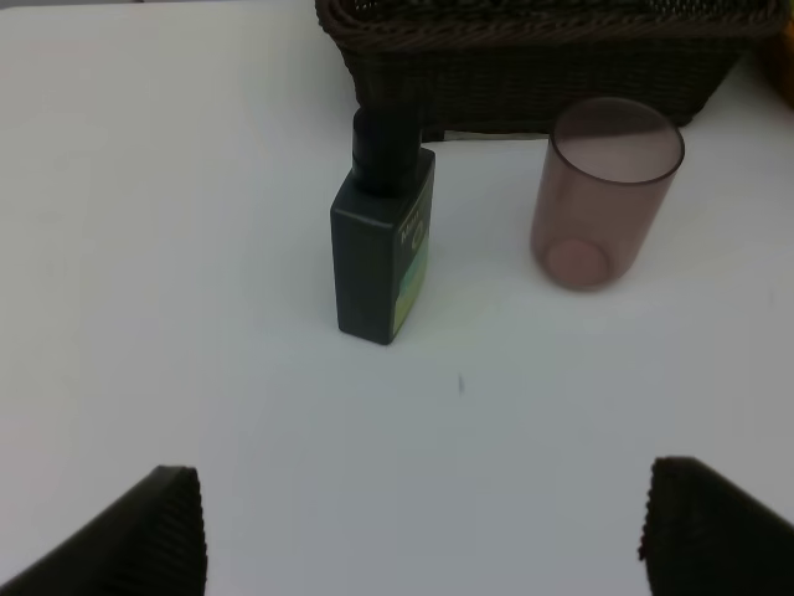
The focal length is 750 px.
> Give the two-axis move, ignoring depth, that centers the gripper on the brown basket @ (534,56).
3.1 inches to the right, 1.3 inches up
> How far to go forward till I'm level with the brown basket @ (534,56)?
about 15.1 inches
